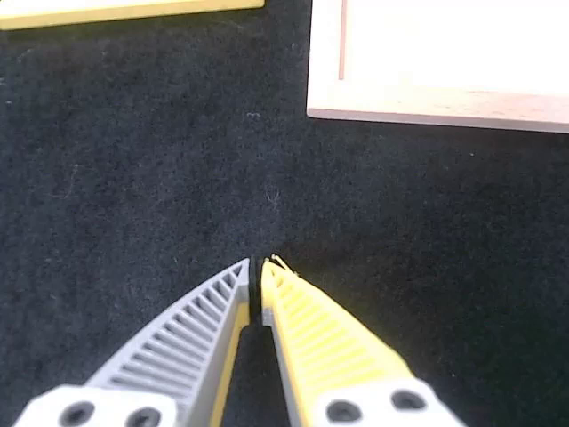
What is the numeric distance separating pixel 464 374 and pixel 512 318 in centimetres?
2.5

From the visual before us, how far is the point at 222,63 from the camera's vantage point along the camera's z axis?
148 millimetres

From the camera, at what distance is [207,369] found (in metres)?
0.09

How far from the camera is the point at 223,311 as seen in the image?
0.11 m

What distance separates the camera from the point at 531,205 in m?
0.14

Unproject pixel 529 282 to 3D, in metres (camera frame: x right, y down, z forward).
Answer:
(0.084, 0.023, 0.137)

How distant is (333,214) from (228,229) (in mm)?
37

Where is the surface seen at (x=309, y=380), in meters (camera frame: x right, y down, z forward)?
(0.005, 0.034, 0.083)

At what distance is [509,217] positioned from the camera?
14.0 cm

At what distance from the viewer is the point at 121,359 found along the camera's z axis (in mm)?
86

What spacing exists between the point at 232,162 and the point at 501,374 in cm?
11.6

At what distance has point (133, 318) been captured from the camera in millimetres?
138

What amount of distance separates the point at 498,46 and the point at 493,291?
8.8 centimetres

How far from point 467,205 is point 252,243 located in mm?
76

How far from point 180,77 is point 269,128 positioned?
0.126 feet

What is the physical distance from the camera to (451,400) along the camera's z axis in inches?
5.26

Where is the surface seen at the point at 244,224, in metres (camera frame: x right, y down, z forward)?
(-0.014, 0.003, 0.141)

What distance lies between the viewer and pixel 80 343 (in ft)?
0.45
